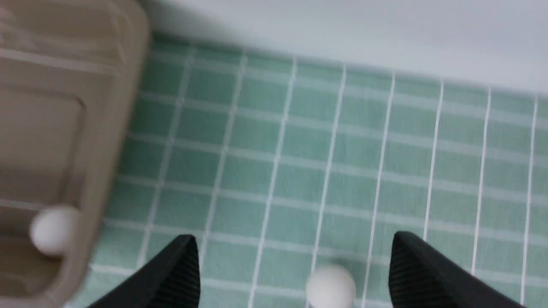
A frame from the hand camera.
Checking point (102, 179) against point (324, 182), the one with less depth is point (102, 179).
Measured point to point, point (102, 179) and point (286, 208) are 0.15 metres apart.
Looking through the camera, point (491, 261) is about 0.35 metres away.
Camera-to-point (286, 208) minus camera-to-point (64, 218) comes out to 0.05 metres.
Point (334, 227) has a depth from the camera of 0.34 metres.
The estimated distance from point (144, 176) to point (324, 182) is 0.16 metres.
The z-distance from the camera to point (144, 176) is 0.33 metres.
